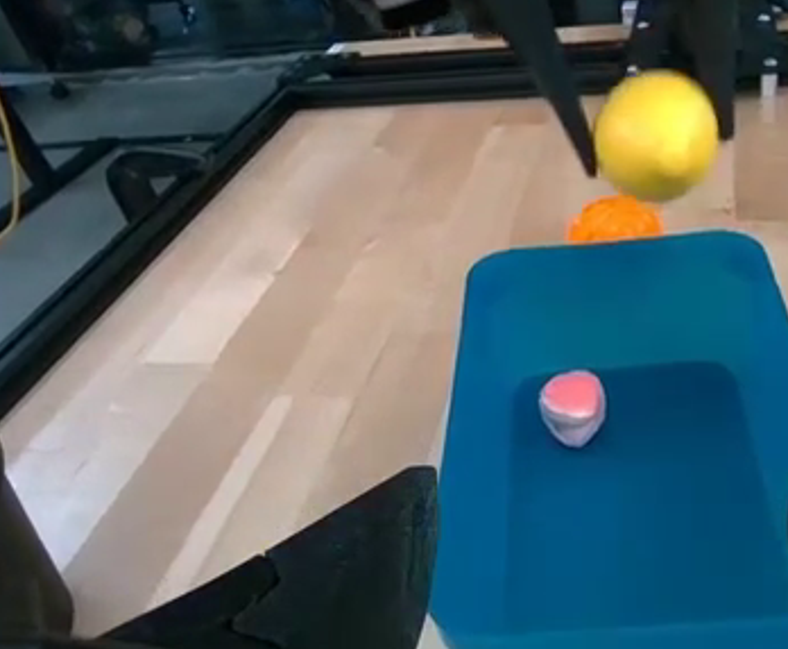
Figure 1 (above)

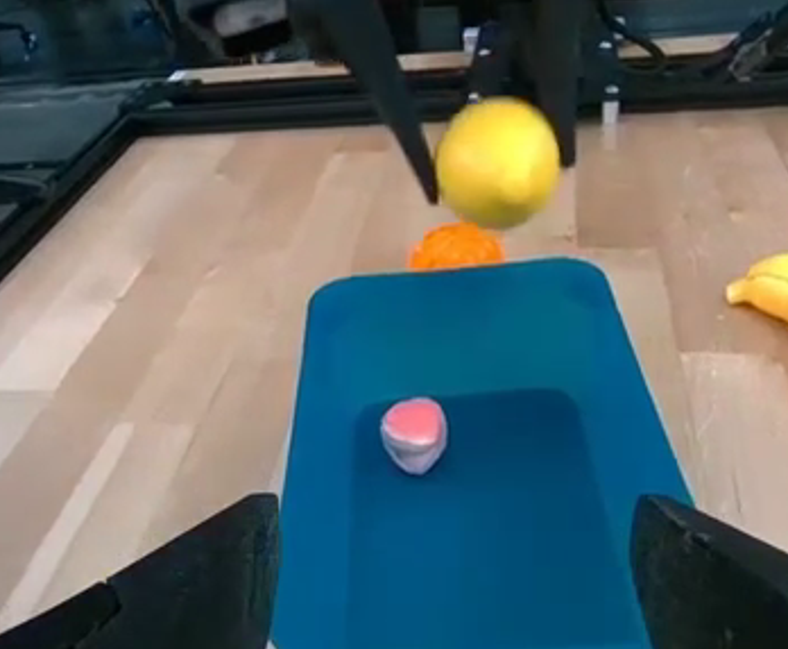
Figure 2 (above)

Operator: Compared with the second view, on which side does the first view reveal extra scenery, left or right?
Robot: left
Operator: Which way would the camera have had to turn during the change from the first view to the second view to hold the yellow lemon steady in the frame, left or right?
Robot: left
